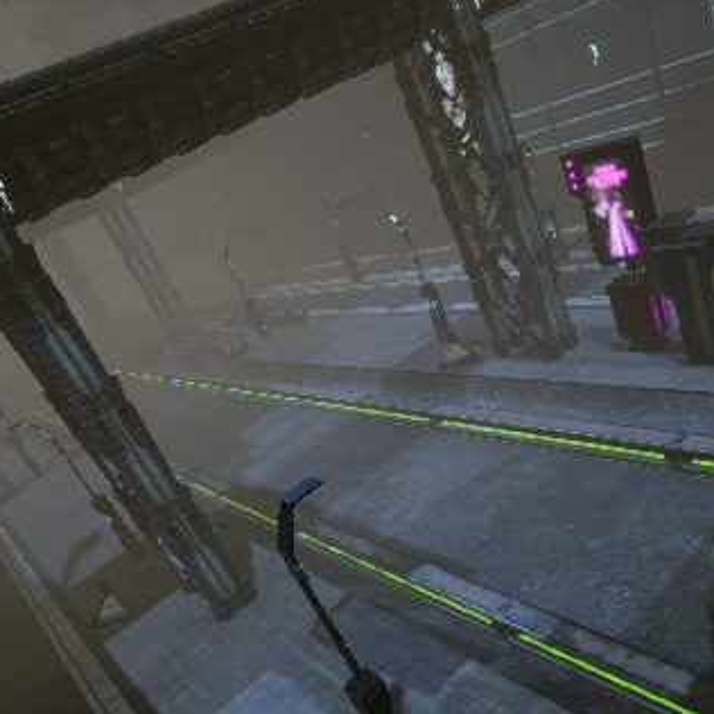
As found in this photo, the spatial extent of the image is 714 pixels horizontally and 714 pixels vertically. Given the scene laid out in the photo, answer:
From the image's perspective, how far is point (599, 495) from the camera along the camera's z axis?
18052mm

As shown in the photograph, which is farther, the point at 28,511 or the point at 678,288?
the point at 28,511

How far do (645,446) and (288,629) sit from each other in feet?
33.4

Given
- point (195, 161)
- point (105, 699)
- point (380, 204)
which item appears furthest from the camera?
point (195, 161)

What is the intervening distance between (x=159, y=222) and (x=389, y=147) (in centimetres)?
4332

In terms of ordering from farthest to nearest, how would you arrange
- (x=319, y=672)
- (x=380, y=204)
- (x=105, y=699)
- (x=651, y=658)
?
(x=380, y=204), (x=105, y=699), (x=319, y=672), (x=651, y=658)

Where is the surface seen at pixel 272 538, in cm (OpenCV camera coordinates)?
(-275, 603, 2323)

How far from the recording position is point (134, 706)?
16325 millimetres

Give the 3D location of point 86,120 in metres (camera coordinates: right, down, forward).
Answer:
(-5.41, -4.56, 16.43)

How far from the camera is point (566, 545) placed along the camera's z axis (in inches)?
659

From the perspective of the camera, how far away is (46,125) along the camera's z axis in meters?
15.7

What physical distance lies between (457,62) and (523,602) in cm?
1493

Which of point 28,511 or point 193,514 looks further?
point 28,511

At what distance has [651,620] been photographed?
43.9 ft

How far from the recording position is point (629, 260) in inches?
833

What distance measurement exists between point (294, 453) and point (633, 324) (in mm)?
14320

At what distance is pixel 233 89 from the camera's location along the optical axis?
17.8 m

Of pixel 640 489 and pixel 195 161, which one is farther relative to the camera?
pixel 195 161

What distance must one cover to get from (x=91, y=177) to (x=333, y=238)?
42.1 metres

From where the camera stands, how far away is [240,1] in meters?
16.8

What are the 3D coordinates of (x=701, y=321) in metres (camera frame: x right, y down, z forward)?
(9.25, -0.85, 19.24)

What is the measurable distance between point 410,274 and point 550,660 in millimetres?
33422

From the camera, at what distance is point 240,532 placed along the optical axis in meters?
24.0
